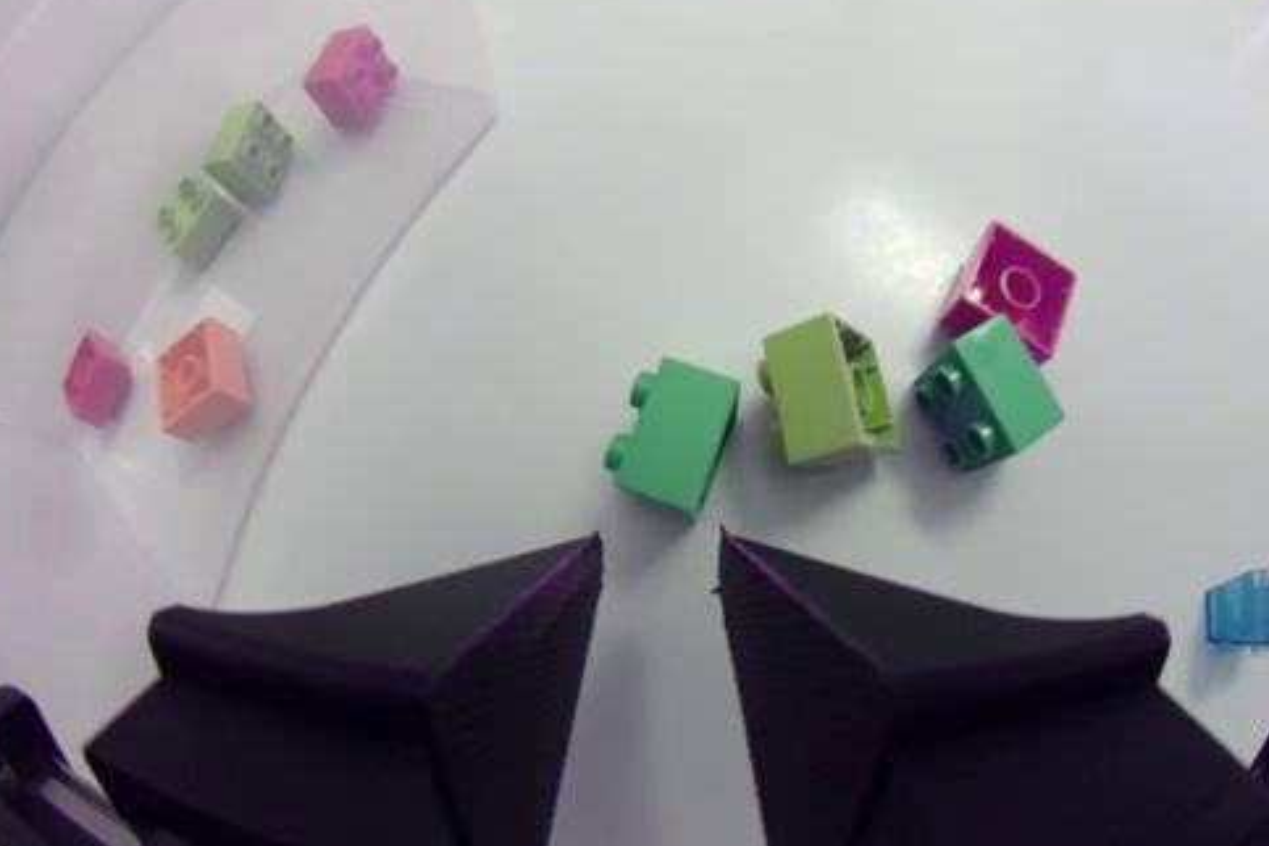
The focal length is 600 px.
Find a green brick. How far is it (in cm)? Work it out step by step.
Pixel: (663, 458)
Edges: (646, 498), (698, 368)
Span in pixels = √((698 − 646)² + (498 − 368)²) = 140 px
Actual span ≈ 3.1 cm
Distance = focal length × actual span / span in pixels = 600 × 3.1 / 140 = 13.3 cm
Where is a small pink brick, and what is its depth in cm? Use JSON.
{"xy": [353, 72], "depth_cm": 13.3}
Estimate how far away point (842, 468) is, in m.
0.155
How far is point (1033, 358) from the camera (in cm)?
14.0
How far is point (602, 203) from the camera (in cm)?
18.6
